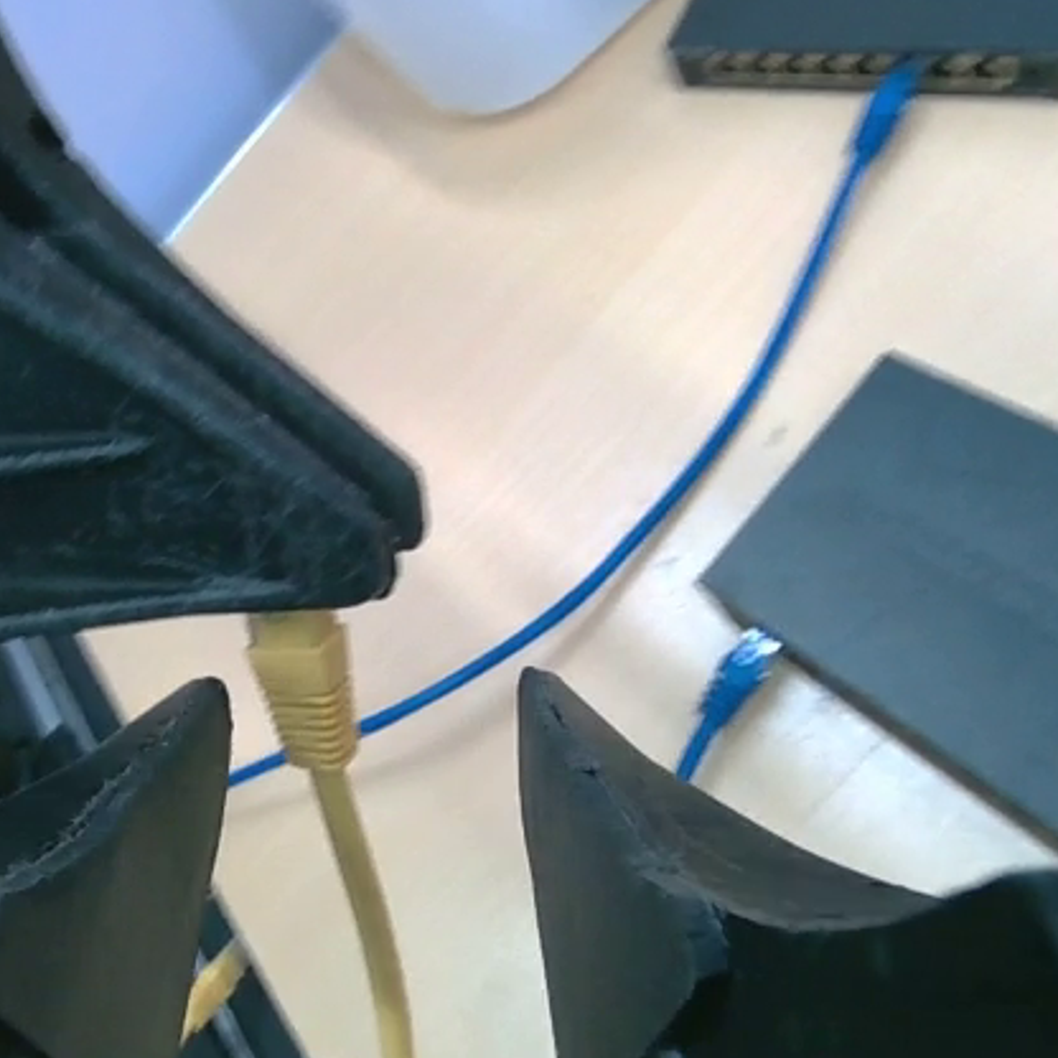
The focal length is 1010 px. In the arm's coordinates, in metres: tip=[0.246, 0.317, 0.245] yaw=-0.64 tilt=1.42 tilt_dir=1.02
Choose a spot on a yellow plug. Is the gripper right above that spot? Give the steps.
Yellow plug: pixel (303, 690)
Going straight down, the gripper lands at: (744, 924)
Offset right in the image ≈ -0.009 m
Offset up in the image ≈ 0.002 m
Image right, in the arm's axes = (cos(yaw), sin(yaw)) = (cos(-0.64), sin(-0.64)) = (0.802, -0.597)
Image up, in the arm's axes = (-sin(yaw), cos(yaw)) = (0.597, 0.802)
Move = offset right × image right + offset up × image up = -0.009 × (0.802, -0.597) + 0.002 × (0.597, 0.802) = (-0.006, 0.007) m
New position = tip + move = (0.246, 0.317) + (-0.006, 0.007) = (0.240, 0.324) m
Distance to move = √((-0.006)² + 0.007²) = 0.009 m
Lined up (within 0.02 m)? 0.009 < 0.02, so yes
